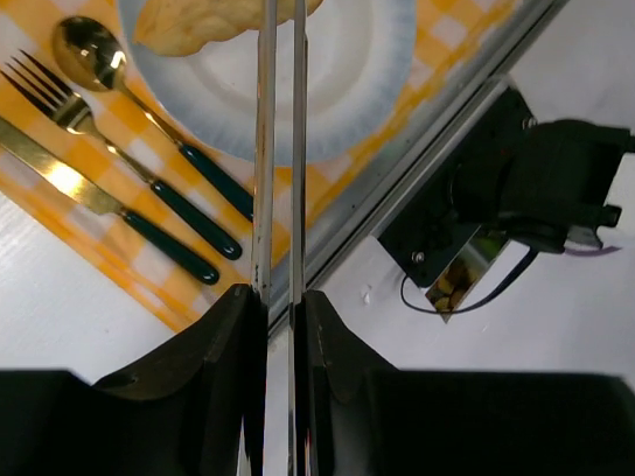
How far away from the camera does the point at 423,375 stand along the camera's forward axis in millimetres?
34

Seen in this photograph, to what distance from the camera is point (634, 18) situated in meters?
0.494

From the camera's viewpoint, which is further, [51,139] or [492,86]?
[492,86]

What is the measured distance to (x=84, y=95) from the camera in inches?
11.52

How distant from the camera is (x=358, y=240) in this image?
39.7cm

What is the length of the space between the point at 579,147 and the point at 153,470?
33.1 cm

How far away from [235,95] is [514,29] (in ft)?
0.937

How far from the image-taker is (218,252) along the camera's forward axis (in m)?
0.342

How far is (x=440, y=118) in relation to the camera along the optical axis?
42.8 cm

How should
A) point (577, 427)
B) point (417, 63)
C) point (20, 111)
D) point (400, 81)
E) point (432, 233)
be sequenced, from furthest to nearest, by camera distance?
point (432, 233)
point (417, 63)
point (400, 81)
point (20, 111)
point (577, 427)

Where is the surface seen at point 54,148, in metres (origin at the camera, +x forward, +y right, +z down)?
(0.288, -0.171, -0.058)

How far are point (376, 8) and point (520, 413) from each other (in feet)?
1.171

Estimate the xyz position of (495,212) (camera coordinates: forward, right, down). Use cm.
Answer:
(37.7, 14.3, -2.0)

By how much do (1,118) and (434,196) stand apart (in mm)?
336

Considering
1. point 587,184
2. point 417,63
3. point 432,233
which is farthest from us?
point 432,233

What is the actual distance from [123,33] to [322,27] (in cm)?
14.4

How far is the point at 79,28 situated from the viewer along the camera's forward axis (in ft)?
0.905

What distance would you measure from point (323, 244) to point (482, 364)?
0.735ft

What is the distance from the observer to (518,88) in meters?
0.443

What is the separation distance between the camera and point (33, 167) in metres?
0.283

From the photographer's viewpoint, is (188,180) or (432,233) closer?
(188,180)

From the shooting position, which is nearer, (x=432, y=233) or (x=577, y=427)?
(x=577, y=427)

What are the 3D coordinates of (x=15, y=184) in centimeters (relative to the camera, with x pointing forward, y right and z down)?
(28.0, -19.2, -3.4)
